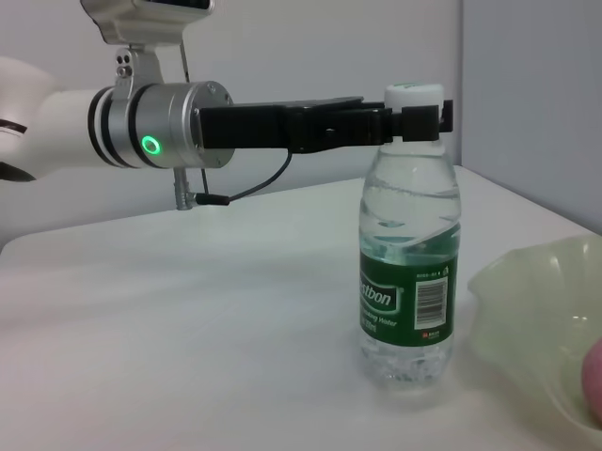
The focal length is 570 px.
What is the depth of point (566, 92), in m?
0.587
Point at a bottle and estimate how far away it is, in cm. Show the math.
Location: (410, 199)
Edge pixels: (360, 261), (456, 264)
Size in pixels = sqrt((456 - 360)^2 + (264 - 261)^2) = 96 px
Real size: about 5.6 cm
Distance from the camera = focal length * real size / size in pixels = 570 * 5.6 / 96 = 33.2 cm
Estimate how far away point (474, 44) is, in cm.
72.6
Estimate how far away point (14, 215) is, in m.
0.693
